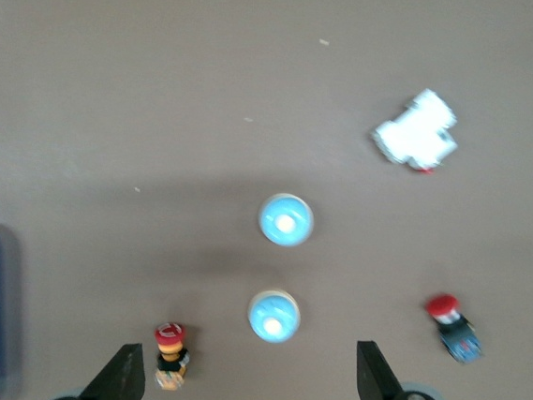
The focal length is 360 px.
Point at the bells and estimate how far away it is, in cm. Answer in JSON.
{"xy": [273, 316], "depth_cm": 43.9}
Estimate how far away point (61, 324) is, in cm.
49.3
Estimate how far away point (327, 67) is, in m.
0.428
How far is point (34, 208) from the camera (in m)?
0.473
